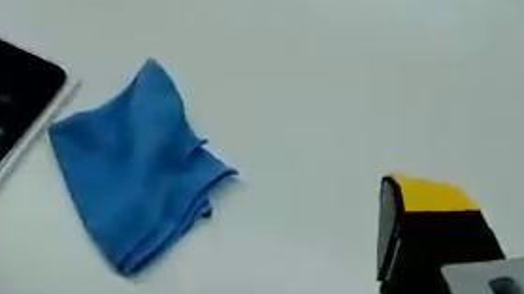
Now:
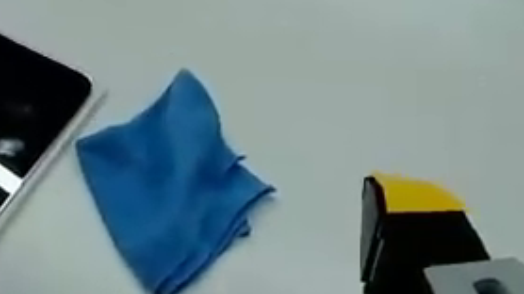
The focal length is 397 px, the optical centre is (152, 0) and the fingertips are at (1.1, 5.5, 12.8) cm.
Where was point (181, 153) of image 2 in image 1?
[144, 136]
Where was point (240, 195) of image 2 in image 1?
[202, 176]
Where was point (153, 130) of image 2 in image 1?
[122, 116]
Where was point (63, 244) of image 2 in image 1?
[35, 223]
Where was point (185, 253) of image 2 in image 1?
[147, 230]
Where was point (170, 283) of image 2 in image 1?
[132, 259]
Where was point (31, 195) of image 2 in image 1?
[7, 178]
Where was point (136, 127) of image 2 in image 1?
[105, 113]
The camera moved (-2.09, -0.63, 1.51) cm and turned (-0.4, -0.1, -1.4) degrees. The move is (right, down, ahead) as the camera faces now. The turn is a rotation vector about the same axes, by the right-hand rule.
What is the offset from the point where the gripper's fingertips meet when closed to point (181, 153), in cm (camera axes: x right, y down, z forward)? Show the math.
Same point in image 1: (144, 136)
Lens distortion: small
With the camera's turn undone = (144, 136) rotated by (0.4, 0.1, 1.4) degrees = (141, 133)
Parallax in x = 141 - 181 = -40 px
Pixels from centre = 141 - 152 = -11 px
Depth = (focal length · move right - pixels from centre · move ahead) / parallax = (397 · (-2.09) - (-11) · 1.51) / (-40) = (-829.73 - (-16.61)) / (-40) = -813.12 / (-40) = 20.3 cm
Right of the camera ≈ 1.6 cm
Down from the camera ≈ 8.3 cm
From the fingertips = (right, down, depth) - fingertips = (1.6, 8.3, 20.3) - (1.1, 5.5, 12.8) = (0.5, 2.8, 7.5) cm
Would the fingertips close on that exact spot? no
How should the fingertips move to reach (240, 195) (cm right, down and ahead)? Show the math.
Same point in image 1: (202, 176)
Lens distortion: too large to triangulate
Depth ≈ 19.5 cm
Right of the camera ≈ 4.8 cm
Down from the camera ≈ 10.7 cm
From the fingertips = (right, down, depth) - fingertips = (4.8, 10.7, 19.5) - (1.1, 5.5, 12.8) = (3.7, 5.2, 6.7) cm
Would the fingertips close on that exact spot? no
